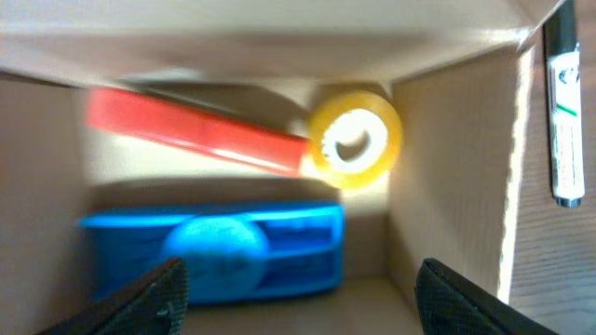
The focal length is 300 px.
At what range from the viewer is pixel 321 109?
0.17 metres

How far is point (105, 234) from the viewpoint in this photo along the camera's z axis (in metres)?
0.17

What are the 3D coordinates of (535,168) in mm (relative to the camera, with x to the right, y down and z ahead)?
(162, 1, 206)

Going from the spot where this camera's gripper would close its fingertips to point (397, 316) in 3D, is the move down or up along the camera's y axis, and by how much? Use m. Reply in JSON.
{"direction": "down", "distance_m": 0.051}

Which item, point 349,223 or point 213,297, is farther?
point 349,223

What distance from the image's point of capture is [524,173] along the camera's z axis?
206mm

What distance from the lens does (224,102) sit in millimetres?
177

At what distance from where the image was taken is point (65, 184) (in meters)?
0.16

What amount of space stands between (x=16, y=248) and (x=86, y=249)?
42 mm

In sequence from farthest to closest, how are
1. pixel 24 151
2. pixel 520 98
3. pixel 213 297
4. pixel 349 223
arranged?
pixel 349 223 → pixel 213 297 → pixel 24 151 → pixel 520 98

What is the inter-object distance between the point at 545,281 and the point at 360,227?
15.1 centimetres

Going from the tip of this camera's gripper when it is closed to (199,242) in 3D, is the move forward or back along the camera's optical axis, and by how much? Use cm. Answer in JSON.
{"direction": "forward", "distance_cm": 6.7}

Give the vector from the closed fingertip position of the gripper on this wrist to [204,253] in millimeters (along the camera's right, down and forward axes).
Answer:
(-51, 13, 68)

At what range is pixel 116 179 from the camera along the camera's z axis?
0.18m

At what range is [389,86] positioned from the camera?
0.19 meters

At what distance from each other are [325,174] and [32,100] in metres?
0.15

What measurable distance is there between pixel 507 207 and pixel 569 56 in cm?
13.9

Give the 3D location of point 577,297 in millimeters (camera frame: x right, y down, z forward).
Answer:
(211, 99, 228)

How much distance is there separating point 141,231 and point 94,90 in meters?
0.08

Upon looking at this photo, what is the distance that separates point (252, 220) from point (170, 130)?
0.206 ft

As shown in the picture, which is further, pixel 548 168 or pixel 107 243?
pixel 548 168

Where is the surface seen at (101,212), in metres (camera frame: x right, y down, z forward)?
(-0.117, 0.026, 0.177)

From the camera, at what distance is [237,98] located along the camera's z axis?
6.98 inches

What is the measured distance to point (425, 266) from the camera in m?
0.09

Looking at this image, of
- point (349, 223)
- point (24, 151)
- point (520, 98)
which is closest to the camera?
point (520, 98)

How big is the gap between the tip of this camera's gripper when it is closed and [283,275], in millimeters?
88

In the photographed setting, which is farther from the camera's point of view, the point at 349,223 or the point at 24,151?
the point at 349,223
